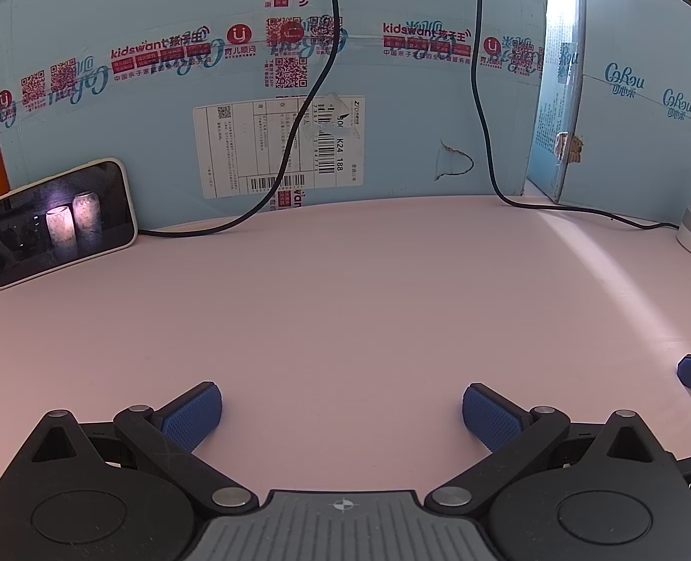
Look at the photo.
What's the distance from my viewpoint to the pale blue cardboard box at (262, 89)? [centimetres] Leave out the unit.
24.1
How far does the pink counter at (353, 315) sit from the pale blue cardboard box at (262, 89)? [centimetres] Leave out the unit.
17.4
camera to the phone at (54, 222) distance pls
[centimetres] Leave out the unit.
22.2
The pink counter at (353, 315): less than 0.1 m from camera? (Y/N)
N.
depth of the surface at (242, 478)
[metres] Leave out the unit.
0.120
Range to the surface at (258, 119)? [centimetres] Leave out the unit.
25.2
